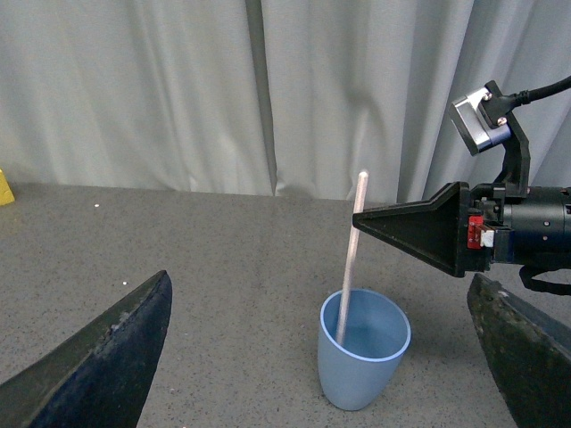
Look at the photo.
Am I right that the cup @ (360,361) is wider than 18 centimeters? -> no
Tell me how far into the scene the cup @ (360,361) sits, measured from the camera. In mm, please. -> around 284 millimeters
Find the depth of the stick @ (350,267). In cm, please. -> around 30.9 centimeters
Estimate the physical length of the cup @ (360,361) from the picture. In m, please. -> around 0.116 meters
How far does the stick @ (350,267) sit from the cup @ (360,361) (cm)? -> around 7.7 centimeters
